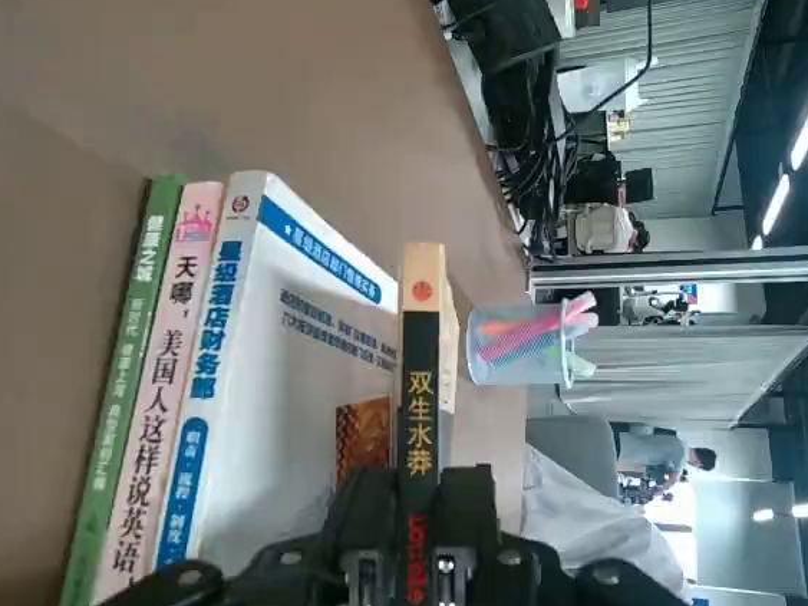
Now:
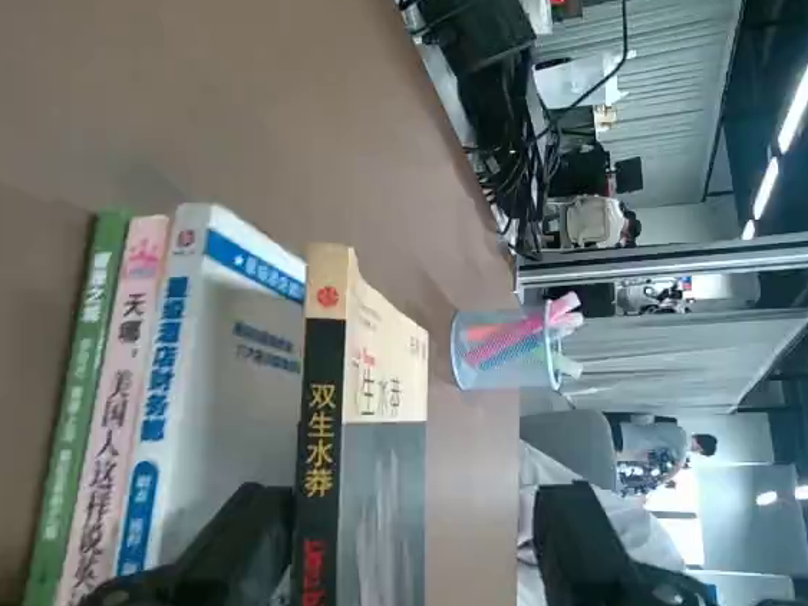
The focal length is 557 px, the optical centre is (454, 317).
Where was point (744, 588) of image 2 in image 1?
[736, 604]
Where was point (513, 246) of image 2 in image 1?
[527, 247]
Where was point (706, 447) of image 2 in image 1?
[705, 461]
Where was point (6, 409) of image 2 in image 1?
[63, 361]
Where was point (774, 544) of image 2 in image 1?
[768, 562]
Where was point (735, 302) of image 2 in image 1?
[740, 317]
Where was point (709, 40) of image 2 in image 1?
[726, 54]
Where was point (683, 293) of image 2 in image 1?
[689, 306]
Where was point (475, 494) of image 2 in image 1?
hidden
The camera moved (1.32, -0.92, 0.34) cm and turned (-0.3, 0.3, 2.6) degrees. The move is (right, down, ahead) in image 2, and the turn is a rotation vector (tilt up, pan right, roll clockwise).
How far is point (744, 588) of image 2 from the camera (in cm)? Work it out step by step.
In image 1: (736, 604)
Lens distortion: small
With the camera's turn undone = (736, 604) rotated by (0.3, -0.3, -2.6) degrees = (744, 587)
Shift in y = 587 - 588 = -1 px, too small to triangulate
Estimated depth ≈ 591.3 cm
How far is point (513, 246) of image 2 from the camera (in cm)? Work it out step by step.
In image 1: (527, 247)
Lens distortion: small
With the camera's turn undone = (527, 247) rotated by (0.3, -0.3, -2.6) degrees = (521, 241)
Shift in x = 521 - 513 = 8 px, too small to triangulate
Estimated depth ≈ 89.2 cm
